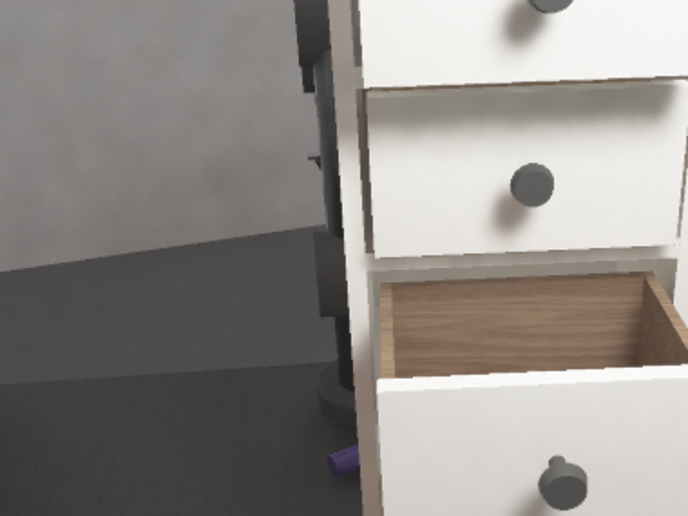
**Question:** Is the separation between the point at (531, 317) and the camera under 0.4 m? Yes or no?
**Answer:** No

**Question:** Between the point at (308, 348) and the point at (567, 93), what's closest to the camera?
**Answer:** Pretty sure it's the point at (567, 93).

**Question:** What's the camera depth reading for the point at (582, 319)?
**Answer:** The point at (582, 319) sits about 0.680 m away.

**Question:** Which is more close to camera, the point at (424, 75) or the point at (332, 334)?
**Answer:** Pretty sure it's the point at (424, 75).

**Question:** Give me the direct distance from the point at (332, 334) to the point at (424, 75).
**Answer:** Looks like 2.212 m.

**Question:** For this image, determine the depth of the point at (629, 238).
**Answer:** 0.619 m.

